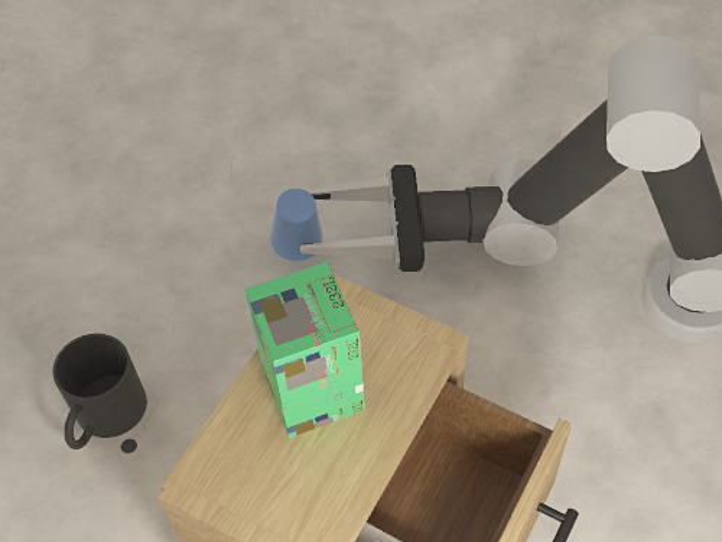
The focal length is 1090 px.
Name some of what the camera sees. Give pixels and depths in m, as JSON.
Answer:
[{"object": "cup", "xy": [295, 224], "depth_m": 1.289}, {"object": "mug", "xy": [94, 376], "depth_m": 1.315}]

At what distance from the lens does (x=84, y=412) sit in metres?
1.232

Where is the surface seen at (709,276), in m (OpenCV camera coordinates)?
(0.395, 0.007, 1.214)

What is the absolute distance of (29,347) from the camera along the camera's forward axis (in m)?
1.354

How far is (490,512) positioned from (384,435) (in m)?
0.180

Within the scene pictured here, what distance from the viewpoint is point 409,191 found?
1331 mm

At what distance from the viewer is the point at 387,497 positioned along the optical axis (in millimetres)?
1047

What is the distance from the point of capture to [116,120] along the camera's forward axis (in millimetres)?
1548

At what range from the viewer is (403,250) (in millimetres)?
1298

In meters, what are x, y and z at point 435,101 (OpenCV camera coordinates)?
(0.106, -0.240, 1.551)

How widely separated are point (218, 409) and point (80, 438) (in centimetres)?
37.5

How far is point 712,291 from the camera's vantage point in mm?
1237

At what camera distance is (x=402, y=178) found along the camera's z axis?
1.338m

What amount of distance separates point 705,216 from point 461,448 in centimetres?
37.0
